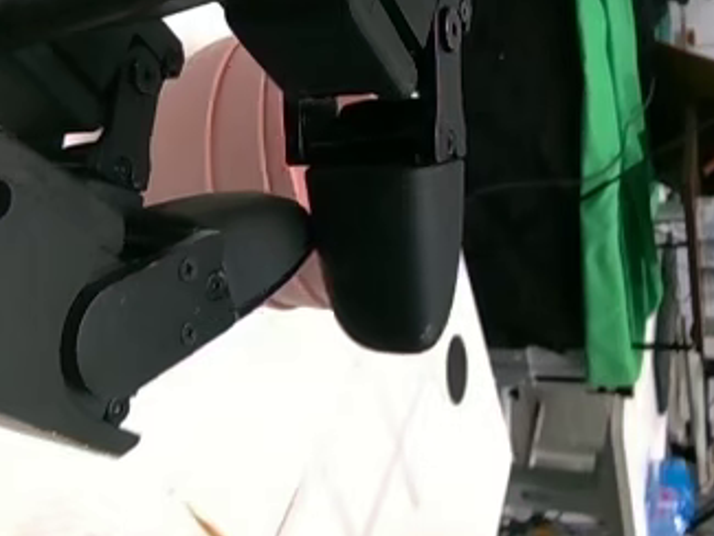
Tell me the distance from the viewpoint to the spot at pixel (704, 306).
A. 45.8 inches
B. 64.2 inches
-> A
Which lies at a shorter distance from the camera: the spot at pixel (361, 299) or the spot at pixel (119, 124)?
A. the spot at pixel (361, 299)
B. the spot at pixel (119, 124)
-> B
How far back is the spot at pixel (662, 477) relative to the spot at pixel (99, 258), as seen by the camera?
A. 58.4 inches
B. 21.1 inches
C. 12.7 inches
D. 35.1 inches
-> A
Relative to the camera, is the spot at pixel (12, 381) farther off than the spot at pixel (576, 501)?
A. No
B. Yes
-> A
